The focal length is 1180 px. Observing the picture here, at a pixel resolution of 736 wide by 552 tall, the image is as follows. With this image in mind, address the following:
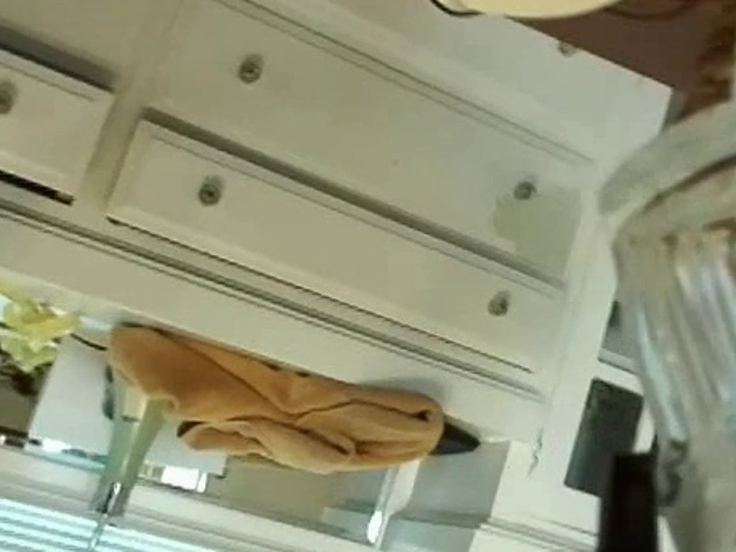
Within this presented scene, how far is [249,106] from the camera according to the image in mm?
1676

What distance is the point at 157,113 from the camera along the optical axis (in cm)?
164.4

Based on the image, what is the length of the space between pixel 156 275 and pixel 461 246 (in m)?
0.415

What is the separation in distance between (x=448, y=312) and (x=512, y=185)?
222mm

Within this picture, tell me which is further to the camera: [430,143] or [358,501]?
[358,501]

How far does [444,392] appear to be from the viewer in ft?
5.615

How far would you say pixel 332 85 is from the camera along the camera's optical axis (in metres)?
1.713

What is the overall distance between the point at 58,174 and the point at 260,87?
28.5cm

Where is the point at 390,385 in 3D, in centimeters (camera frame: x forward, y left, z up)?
(171.1, -3.4, -15.8)

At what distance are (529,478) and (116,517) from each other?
2.041ft

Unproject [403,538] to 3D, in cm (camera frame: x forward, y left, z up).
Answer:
(195.7, -5.7, -43.5)

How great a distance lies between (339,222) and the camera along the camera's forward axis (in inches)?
66.49

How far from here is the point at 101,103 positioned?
1.605 metres

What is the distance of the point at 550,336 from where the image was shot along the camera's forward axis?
175.2cm

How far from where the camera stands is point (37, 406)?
1.924 meters

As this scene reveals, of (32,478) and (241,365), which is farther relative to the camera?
(32,478)

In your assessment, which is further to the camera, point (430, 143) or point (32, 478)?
point (32, 478)

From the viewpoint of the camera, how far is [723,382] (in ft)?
0.482

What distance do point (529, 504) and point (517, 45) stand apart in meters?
0.689

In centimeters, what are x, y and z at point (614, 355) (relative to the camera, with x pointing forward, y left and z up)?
(181.9, -38.5, -12.2)

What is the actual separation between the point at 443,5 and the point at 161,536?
144.0 cm
